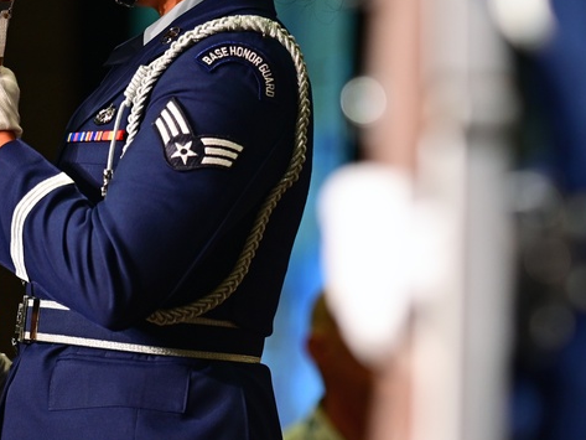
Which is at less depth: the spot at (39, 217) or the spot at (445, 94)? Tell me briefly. The spot at (445, 94), by the look of it.
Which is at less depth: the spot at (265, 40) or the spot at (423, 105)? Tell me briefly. The spot at (423, 105), by the look of it.
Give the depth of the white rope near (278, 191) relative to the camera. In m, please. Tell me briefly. It's 2.62 metres away.
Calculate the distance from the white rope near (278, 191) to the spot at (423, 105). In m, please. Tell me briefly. Looks like 1.07 metres.
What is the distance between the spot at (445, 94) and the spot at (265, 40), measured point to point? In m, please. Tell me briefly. Somewhere around 1.12 metres.
